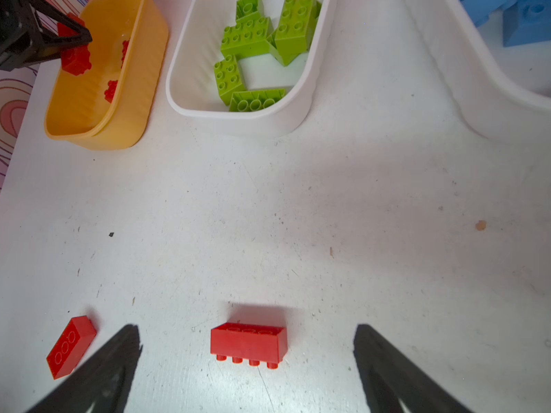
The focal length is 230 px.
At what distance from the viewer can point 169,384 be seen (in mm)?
237

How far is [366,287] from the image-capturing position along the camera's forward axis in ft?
0.690

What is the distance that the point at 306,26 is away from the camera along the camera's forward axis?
9.14 inches

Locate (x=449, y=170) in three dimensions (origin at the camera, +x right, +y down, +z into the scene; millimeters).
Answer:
(142, -28, 214)

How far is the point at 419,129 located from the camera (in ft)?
0.746

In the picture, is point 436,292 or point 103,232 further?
point 103,232

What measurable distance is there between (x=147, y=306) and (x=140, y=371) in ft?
0.216

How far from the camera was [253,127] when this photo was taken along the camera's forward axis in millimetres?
224

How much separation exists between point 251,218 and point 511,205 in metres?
0.208

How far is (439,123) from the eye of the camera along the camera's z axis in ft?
0.735

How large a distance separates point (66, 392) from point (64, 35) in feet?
1.292

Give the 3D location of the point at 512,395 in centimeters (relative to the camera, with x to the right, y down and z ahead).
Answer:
(15.3, 11.5, 17.6)

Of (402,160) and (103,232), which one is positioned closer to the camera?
(402,160)

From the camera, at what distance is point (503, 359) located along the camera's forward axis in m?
0.181

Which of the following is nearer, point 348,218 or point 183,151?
point 348,218

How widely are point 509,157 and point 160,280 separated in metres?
0.347

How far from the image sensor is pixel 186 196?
0.283 m

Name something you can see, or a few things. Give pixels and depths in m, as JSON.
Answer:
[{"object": "tipped red lego", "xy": [248, 345], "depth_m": 0.195}]
